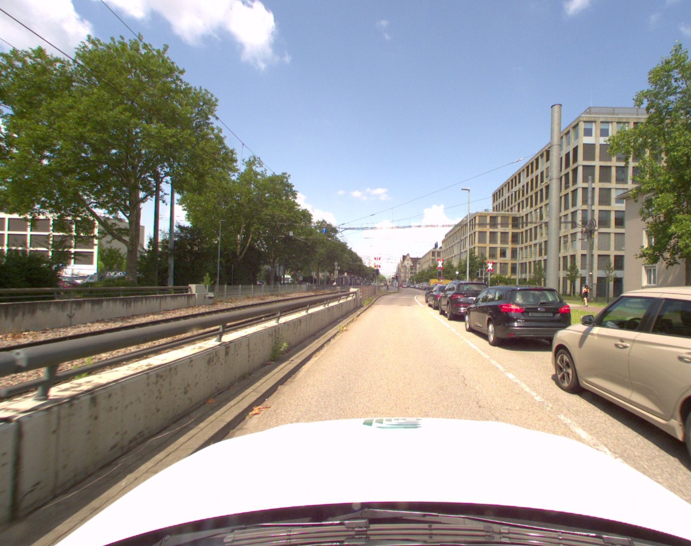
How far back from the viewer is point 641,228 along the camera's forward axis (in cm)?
2868

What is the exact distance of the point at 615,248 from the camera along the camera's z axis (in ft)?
183

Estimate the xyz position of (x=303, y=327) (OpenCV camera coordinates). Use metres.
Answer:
(-0.96, 1.28, 8.82)

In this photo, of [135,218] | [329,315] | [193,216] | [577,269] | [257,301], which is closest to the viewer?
[329,315]

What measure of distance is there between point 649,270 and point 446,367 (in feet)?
106

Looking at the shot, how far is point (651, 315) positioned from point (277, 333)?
18.4 ft

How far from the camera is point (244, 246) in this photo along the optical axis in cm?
5484

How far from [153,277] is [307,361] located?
3232 centimetres

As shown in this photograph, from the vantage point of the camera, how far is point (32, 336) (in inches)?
446

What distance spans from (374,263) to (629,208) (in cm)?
2609

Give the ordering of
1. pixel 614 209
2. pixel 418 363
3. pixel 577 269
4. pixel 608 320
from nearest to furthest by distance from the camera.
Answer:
pixel 608 320, pixel 418 363, pixel 577 269, pixel 614 209

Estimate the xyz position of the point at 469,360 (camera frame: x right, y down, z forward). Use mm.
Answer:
(2410, 1659, 6744)

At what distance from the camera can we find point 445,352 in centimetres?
760

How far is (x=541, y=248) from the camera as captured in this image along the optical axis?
72761 millimetres

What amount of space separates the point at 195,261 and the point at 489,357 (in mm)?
38450

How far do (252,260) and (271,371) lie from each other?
167 ft

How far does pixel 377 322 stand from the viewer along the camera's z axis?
1376 cm

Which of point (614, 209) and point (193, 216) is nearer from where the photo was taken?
point (193, 216)

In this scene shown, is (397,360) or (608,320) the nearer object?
(608,320)

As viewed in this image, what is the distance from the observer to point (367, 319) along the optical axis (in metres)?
14.7

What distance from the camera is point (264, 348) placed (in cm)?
624

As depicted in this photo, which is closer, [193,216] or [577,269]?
[193,216]

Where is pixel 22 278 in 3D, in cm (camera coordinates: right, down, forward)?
(-1842, 33, 2335)
